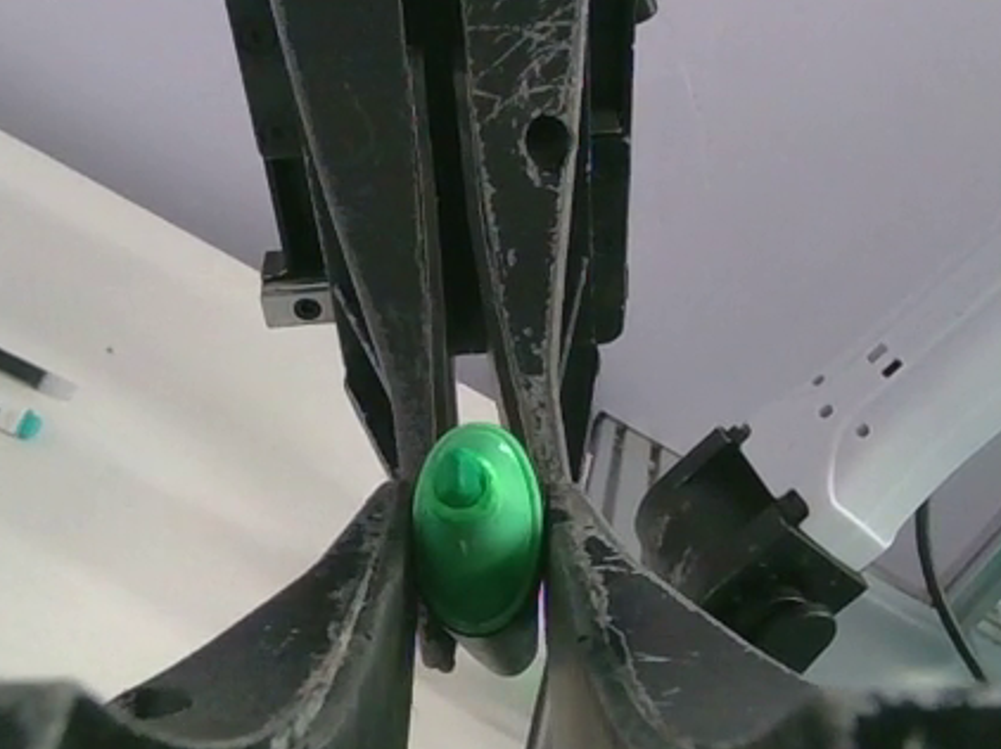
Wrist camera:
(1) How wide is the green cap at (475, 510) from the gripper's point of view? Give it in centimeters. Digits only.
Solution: 1.6
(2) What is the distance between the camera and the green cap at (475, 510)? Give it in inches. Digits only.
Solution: 4.7
